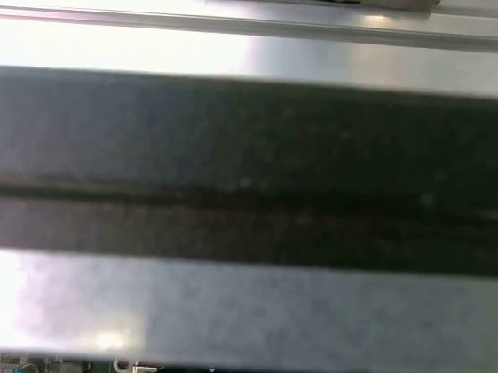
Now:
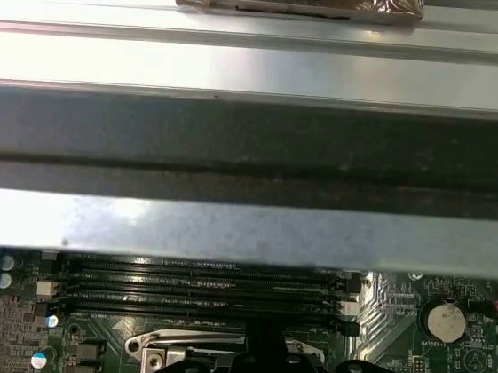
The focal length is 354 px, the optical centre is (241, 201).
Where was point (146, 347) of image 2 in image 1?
[137, 365]
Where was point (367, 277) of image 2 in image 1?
hidden
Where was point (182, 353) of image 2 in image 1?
out of view
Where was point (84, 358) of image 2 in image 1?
out of view
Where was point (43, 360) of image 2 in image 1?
out of view
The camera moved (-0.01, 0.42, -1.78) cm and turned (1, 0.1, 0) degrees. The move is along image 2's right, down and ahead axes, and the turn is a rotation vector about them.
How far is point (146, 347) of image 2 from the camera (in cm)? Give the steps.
Same point in image 1: (137, 365)
Lens distortion: small
Corrected for the turn = (137, 365) rotated by (-1, -0.1, 0) degrees = (135, 373)
Disparity in y = 373 - 347 = 26 px
Pixels from centre = 373 - 201 = 172 px
Depth = (focal length * move down - pixels from centre * move ahead) / disparity = (354 * 0.42 - 172 * (-1.78)) / 26 = (148.68 - (-306.16)) / 26 = 454.84 / 26 = 17.5 cm
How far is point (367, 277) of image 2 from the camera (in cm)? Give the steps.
Same point in image 1: hidden, so can't triangulate
Depth by eye ~ 18.7 cm
